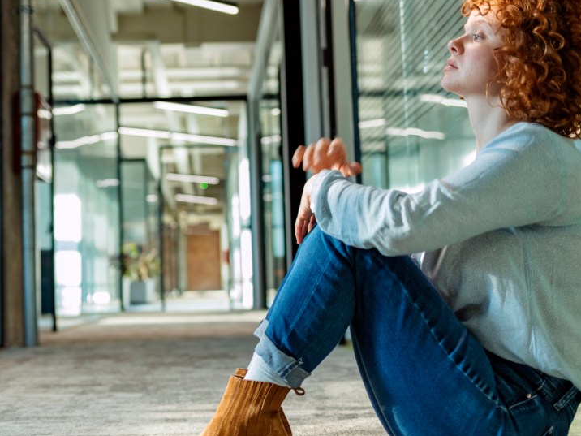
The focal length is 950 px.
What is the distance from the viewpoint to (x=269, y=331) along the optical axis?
1.50m

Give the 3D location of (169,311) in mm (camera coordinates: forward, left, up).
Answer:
(13142, 1687, -1299)

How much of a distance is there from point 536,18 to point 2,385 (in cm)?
265

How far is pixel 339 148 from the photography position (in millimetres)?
1628

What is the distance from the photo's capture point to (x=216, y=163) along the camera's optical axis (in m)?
19.7

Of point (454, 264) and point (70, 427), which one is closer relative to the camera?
point (454, 264)

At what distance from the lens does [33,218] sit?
18.7 feet

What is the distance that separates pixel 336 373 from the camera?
3913 millimetres

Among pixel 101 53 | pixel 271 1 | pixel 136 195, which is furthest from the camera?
pixel 136 195

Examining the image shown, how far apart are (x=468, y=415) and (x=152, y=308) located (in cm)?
1353

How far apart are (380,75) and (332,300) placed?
2.76 metres

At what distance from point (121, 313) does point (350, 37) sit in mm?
8707

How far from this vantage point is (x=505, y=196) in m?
1.39

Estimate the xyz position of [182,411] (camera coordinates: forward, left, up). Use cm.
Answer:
(270, 31, -55)

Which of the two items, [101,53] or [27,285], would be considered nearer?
[27,285]

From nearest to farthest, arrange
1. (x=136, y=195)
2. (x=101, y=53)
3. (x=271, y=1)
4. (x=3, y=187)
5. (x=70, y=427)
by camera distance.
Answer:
(x=70, y=427) → (x=3, y=187) → (x=271, y=1) → (x=101, y=53) → (x=136, y=195)

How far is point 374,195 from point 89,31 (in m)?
8.84

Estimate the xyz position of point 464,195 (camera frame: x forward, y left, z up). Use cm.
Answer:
(138, -25, 3)

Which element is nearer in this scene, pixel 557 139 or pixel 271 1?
pixel 557 139

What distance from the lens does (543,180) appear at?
1421 mm

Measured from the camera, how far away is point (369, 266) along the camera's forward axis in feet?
4.82

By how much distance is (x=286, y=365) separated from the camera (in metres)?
1.49

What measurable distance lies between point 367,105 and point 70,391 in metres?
2.03
